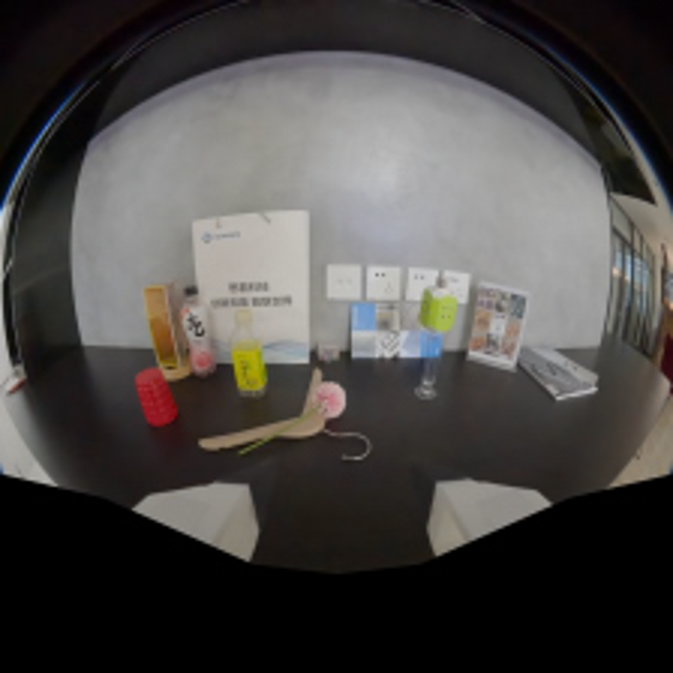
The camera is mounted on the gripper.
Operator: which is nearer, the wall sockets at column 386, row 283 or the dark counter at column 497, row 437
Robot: It's the dark counter.
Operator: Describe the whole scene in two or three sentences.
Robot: A wide fisheye view shows a dark table against a plain grey wall with several outlets. On the table are drink bottles, a red cup-like item, a hanger with a pink flower lying across it, a white paper bag, a clear stand or glass with a green item above it, and some printed cards or booklets. Two pale gripper parts show at the bottom edge.
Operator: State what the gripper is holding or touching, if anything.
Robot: The gripper doesn't appear to be holding anything.
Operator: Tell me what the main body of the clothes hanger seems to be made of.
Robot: Light-coloured wood
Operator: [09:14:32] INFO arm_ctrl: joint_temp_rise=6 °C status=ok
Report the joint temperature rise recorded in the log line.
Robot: 6 °C
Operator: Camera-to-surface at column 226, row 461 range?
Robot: About 331 millimeters.
